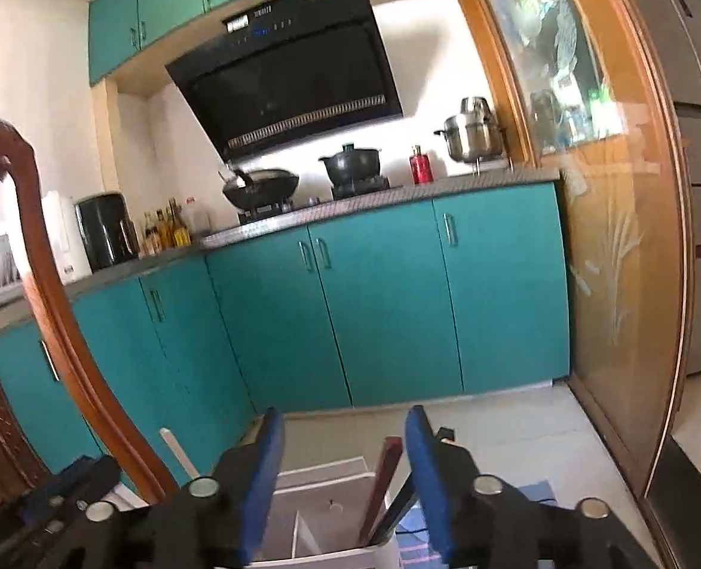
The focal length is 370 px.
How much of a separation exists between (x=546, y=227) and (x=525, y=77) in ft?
1.98

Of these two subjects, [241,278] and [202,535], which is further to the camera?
[241,278]

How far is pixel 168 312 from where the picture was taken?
1.05 m

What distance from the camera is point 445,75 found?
1.48 meters

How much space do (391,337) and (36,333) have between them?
1.07 m

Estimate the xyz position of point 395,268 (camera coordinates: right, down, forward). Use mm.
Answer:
(148, -52, 1199)

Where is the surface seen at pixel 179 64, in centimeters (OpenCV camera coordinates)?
(-71.1, -95.9, 123.9)

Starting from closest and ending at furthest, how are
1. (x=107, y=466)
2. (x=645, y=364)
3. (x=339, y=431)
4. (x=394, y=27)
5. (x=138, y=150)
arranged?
(x=107, y=466), (x=645, y=364), (x=339, y=431), (x=394, y=27), (x=138, y=150)

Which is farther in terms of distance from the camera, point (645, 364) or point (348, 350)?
point (348, 350)

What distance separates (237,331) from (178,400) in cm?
39.6

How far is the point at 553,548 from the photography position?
5.8 centimetres

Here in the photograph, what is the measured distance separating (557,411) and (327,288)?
90.9cm

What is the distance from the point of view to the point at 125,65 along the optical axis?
1.29m

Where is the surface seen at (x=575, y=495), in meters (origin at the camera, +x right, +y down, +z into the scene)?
(0.589, 0.527, 0.703)

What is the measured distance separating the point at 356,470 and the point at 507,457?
2.997 feet

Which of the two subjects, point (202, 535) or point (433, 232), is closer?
point (202, 535)

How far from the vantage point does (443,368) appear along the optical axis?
1.25m

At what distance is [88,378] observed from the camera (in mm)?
293

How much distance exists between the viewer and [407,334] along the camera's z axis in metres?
1.24

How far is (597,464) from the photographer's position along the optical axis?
77.2cm

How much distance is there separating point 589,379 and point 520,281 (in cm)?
41.4

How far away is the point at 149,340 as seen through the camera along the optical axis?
37.14 inches

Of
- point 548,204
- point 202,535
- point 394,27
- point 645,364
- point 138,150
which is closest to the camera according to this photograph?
point 202,535
